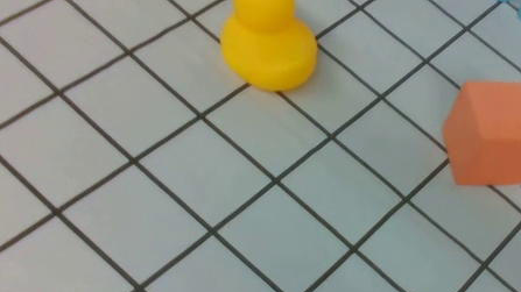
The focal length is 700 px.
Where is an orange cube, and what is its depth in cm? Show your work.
Position in the image: (494, 132)
Endpoints: (497, 82), (497, 185)
Apparent span = 185 - 82 = 103 px
Physical span ≈ 5.1 cm
Depth = focal length · physical span / apparent span = 700 · 5.1 / 103 = 34.7 cm
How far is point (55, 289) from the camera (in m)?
0.279
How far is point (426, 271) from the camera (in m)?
0.323
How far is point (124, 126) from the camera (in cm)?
32.3
